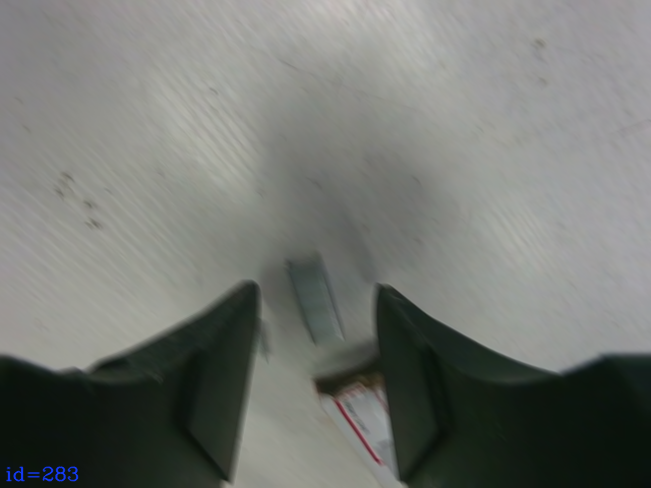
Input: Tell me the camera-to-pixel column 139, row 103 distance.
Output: Roughly 5.2 inches
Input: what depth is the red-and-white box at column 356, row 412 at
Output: Roughly 6.6 inches
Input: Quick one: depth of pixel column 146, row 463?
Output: Roughly 2.4 inches
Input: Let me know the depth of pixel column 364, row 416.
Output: Roughly 6.6 inches
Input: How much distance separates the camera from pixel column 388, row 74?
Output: Roughly 5.0 inches
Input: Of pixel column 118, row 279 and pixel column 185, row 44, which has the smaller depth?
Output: Pixel column 185, row 44
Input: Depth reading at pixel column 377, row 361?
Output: Roughly 6.5 inches
